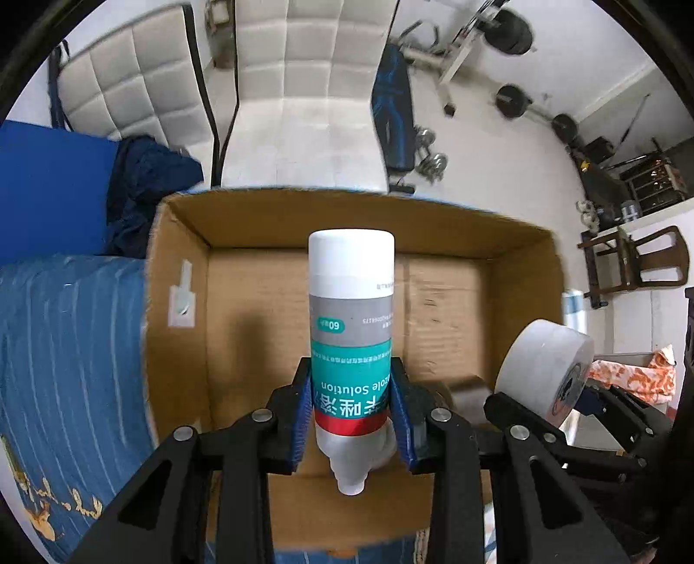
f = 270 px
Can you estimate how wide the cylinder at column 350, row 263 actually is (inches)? 1.2 in.
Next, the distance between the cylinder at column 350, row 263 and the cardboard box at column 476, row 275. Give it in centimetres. 24.7 cm.
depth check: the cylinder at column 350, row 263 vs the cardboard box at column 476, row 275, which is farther The cardboard box.
